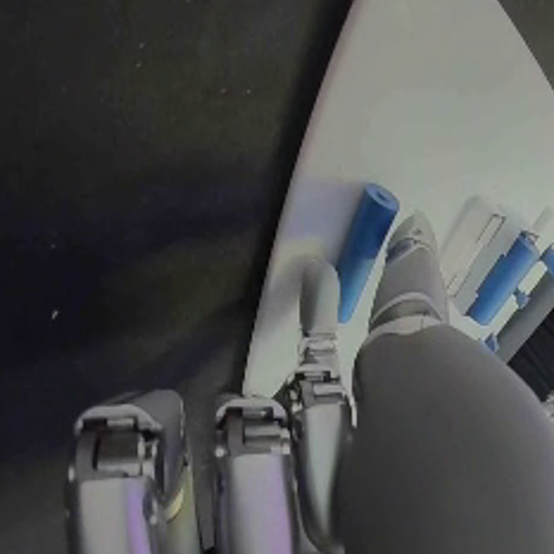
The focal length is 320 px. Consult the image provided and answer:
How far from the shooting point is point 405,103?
0.337ft

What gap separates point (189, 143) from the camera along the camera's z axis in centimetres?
8.8

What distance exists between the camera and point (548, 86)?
0.121 m

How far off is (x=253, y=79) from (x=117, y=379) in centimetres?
9.7

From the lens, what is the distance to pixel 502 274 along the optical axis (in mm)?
174

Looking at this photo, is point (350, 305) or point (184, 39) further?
point (350, 305)

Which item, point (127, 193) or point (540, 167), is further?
point (540, 167)

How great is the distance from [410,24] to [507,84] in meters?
0.067

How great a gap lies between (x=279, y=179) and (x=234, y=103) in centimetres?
2.7

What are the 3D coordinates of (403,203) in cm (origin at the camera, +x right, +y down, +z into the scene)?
(5.3, -2.7, 13.3)

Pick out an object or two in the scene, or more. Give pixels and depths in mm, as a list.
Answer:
- board [441, 43]: 92 mm
- peg [367, 236]: 113 mm

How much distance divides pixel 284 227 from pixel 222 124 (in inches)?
1.42

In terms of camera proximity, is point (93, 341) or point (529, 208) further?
point (529, 208)

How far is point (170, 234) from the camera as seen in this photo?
0.331ft

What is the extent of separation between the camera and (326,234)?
124mm

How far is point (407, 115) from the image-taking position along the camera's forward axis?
0.106 metres

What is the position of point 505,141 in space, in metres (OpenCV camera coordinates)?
(0.111, -0.063, 0.134)

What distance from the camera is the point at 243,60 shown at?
0.081 m
